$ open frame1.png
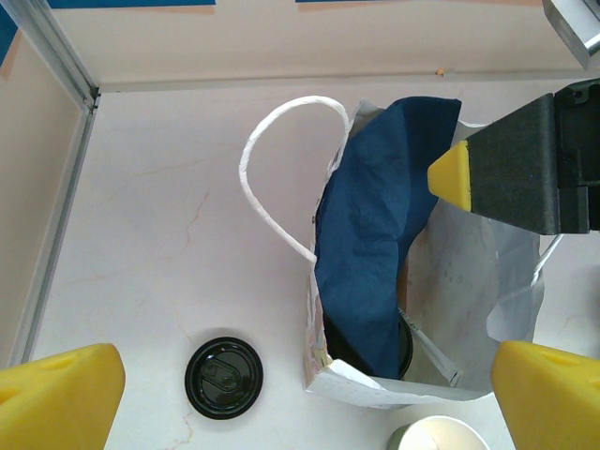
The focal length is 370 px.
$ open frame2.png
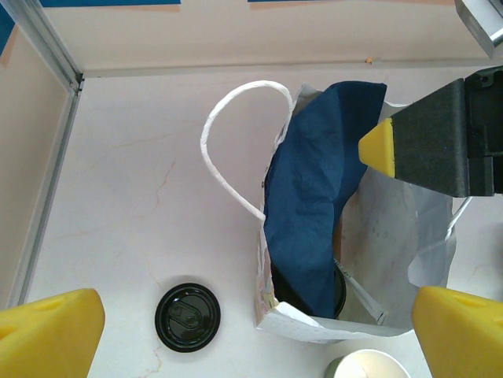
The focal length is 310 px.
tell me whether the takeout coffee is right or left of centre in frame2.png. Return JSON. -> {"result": "right"}
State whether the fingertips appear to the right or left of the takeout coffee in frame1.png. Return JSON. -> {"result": "left"}
